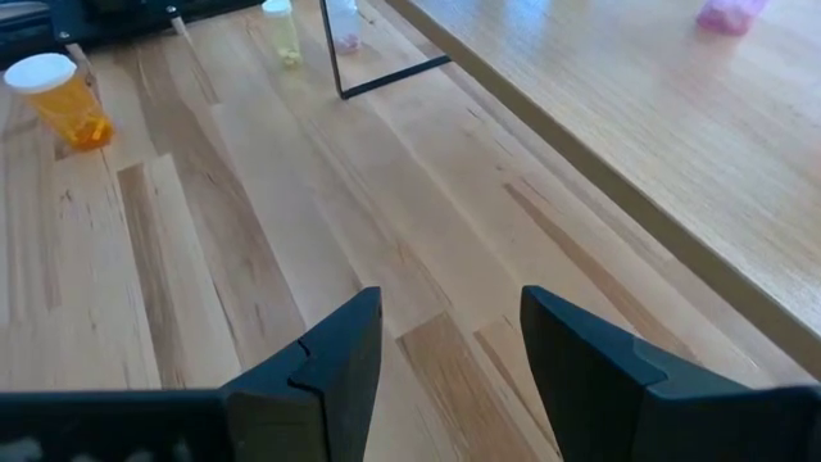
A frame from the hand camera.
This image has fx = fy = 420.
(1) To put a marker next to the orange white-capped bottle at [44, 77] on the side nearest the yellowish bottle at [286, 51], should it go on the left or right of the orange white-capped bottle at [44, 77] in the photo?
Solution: Right
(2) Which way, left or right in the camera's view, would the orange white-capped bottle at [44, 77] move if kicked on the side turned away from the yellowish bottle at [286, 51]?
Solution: Right
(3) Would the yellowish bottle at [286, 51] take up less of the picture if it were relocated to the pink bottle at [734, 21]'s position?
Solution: No
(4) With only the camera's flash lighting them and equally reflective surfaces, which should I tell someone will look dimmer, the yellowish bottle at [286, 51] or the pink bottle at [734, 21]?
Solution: The yellowish bottle
